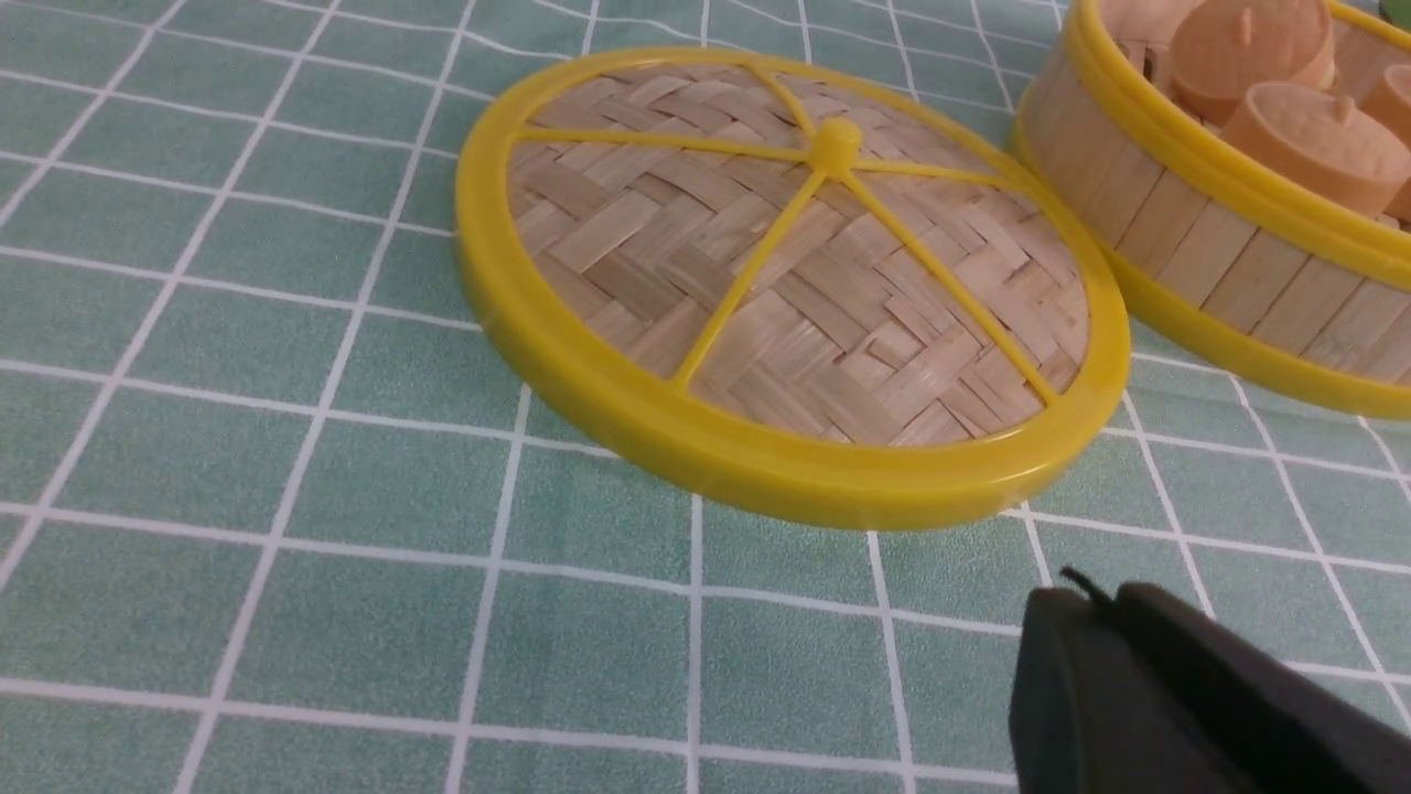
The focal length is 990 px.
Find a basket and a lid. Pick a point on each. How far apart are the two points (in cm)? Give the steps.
Basket: at (1261, 274), depth ~ 32.7 cm
Lid: at (796, 257), depth ~ 28.4 cm
Difference in the image plane ~ 15.5 cm
Depth difference = 32.7 - 28.4 = 4.3 cm
Straight-line distance = sqrt(difference in the image plane**2 + depth difference**2) = sqrt(15.5**2 + 4.3**2) = 16.1 cm
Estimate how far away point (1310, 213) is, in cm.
30.9
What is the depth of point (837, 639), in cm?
23.4
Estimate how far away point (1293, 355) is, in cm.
33.7
